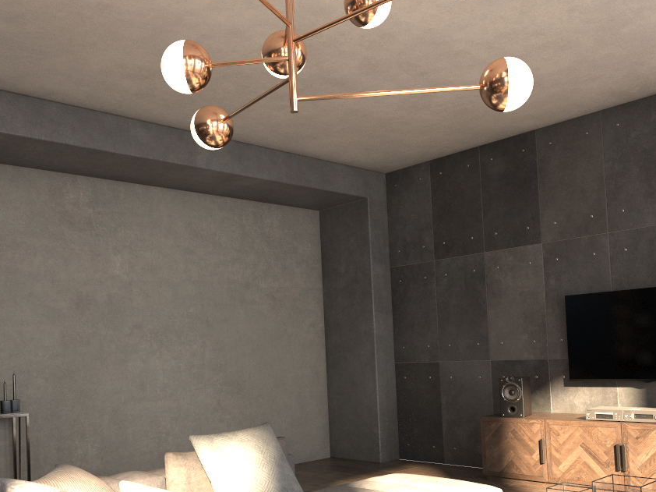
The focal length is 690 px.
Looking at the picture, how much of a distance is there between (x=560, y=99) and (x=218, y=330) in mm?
3625

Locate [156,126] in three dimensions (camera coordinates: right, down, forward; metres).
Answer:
(-1.37, -0.95, 5.62)

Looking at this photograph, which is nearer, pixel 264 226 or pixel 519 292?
pixel 519 292

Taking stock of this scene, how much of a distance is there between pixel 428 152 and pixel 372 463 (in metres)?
3.17

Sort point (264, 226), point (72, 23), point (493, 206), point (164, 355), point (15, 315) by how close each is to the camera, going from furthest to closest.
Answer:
point (264, 226), point (493, 206), point (164, 355), point (15, 315), point (72, 23)

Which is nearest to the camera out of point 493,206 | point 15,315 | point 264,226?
point 15,315

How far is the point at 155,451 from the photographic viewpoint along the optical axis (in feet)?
19.5

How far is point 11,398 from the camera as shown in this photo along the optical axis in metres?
5.17

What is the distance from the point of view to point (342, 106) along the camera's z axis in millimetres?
5494

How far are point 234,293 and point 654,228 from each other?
149 inches

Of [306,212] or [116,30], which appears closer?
[116,30]

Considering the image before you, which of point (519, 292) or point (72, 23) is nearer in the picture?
point (72, 23)

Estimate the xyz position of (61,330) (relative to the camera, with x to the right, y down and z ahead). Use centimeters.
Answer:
(-219, 68, 554)

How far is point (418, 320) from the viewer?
7.07 meters

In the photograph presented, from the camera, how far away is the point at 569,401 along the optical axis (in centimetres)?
584

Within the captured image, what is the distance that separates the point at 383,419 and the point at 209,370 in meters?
1.89

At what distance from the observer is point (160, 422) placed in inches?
238

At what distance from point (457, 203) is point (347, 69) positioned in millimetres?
2474

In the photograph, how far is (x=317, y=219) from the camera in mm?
7795

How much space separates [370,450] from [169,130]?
374cm

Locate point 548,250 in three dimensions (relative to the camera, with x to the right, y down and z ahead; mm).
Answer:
(1925, 48, 6127)

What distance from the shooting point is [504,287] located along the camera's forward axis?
6.40 metres

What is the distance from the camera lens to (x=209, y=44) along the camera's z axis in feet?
14.2
